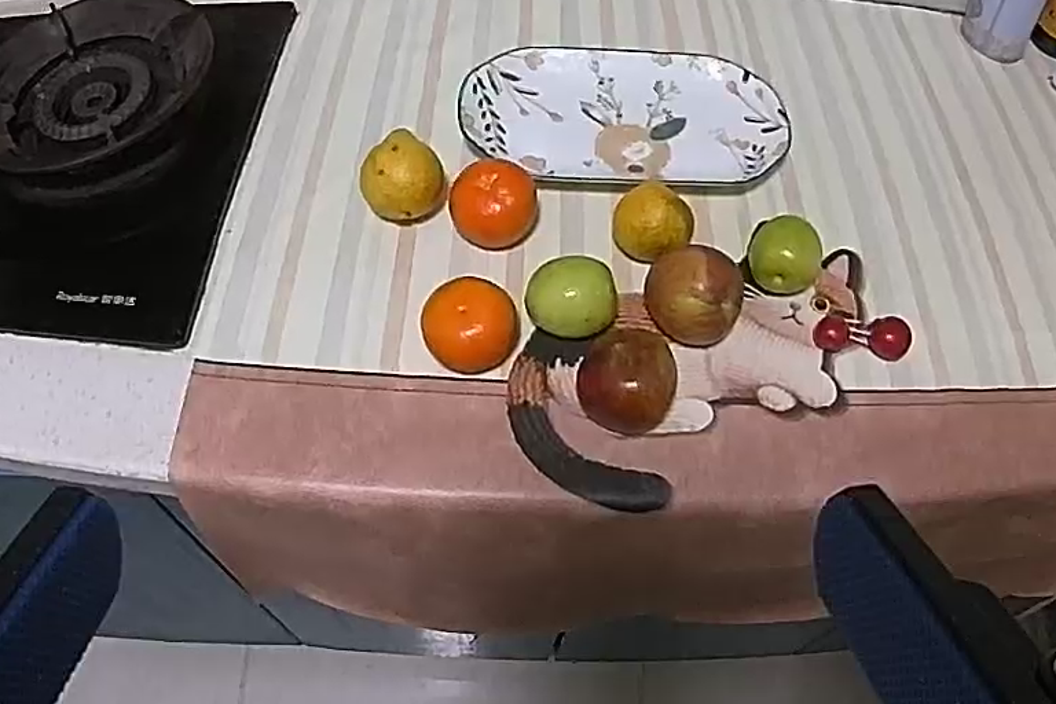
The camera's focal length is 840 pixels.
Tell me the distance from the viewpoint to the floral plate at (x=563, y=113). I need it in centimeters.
70.4 centimeters
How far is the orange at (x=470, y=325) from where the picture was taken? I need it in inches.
21.3 inches
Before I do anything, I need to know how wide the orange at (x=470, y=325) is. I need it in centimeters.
6.4 centimeters
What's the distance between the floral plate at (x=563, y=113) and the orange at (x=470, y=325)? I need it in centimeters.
24.3 centimeters
